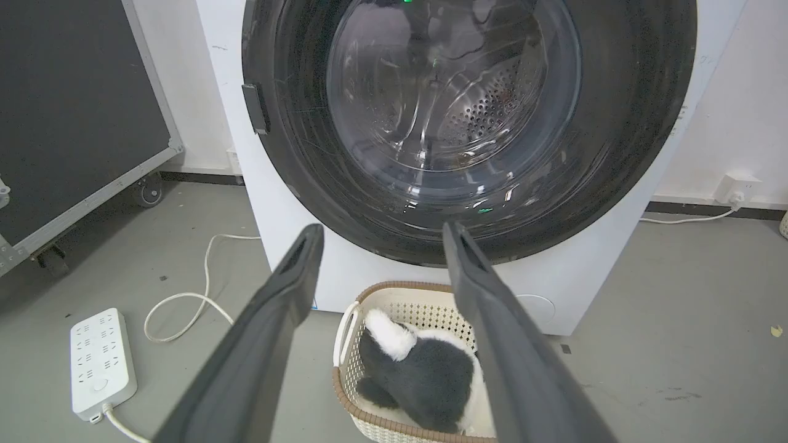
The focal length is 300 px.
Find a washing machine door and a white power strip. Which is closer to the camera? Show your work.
Washing machine door: pixel (628, 123), depth ≈ 32.2 cm
White power strip: pixel (101, 357), depth ≈ 56.6 cm
Compare the depths: 32.2 < 56.6
Answer: washing machine door
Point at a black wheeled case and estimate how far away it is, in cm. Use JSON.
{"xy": [74, 111], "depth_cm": 72.5}
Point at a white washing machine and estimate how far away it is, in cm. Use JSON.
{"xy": [578, 267], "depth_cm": 48.8}
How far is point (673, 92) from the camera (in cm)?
29.1
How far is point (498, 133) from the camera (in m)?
0.417
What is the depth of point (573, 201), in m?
0.378
